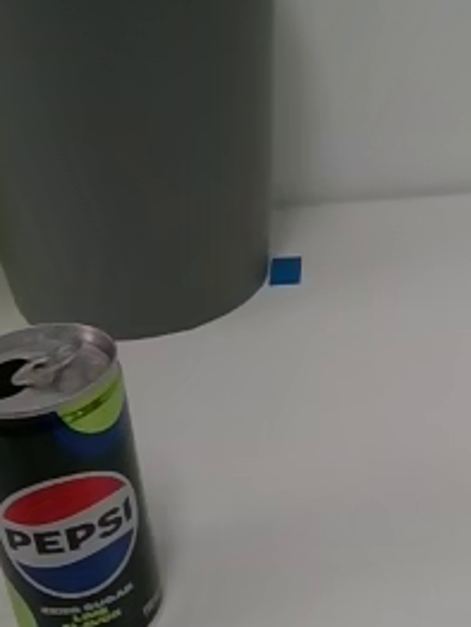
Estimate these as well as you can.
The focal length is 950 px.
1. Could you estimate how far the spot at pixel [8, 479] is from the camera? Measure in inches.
Around 11.2 inches
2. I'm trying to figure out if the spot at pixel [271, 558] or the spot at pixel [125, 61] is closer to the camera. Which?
The spot at pixel [271, 558]
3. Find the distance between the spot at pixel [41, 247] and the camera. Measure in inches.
Around 19.7 inches
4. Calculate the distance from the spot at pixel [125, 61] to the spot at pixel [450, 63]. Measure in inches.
Around 10.7 inches
